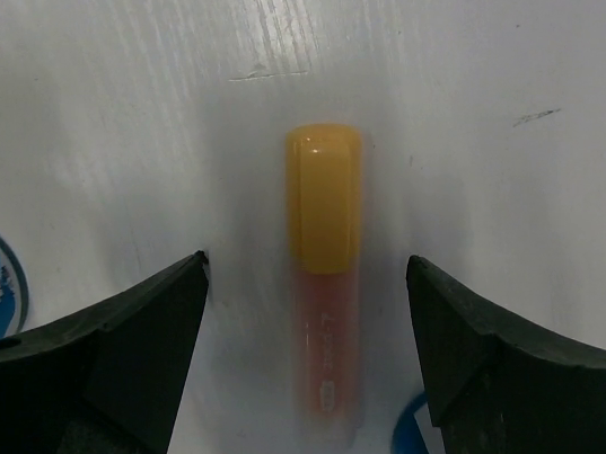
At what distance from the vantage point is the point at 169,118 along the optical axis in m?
0.139

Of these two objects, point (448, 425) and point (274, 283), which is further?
point (274, 283)

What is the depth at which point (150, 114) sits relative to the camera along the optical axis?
5.46 inches

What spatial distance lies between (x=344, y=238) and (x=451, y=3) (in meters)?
0.079

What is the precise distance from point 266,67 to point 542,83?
89 millimetres

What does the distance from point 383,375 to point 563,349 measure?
102 mm

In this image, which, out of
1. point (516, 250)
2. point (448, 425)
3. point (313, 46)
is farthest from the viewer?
point (516, 250)

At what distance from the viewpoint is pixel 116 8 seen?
0.426 ft

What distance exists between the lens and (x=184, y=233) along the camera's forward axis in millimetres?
150

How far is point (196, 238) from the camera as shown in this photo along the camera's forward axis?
150 millimetres

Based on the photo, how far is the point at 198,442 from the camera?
0.570ft

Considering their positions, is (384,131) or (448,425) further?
(384,131)

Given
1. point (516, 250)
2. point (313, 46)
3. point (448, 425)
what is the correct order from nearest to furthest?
point (448, 425), point (313, 46), point (516, 250)

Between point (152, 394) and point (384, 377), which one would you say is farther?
point (384, 377)

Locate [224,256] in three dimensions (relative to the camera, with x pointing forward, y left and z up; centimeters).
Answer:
(15.2, 2.7, -1.0)

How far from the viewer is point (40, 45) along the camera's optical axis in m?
0.132

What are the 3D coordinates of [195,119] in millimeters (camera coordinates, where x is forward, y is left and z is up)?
(139, 34, 34)

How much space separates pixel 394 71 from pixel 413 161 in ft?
0.097

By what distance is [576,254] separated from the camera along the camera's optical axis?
0.509 feet

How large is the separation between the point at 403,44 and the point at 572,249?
0.095 m

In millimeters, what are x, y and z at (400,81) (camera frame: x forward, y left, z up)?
(137, -31, 46)

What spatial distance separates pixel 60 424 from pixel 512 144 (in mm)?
142

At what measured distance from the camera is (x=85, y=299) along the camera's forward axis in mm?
156
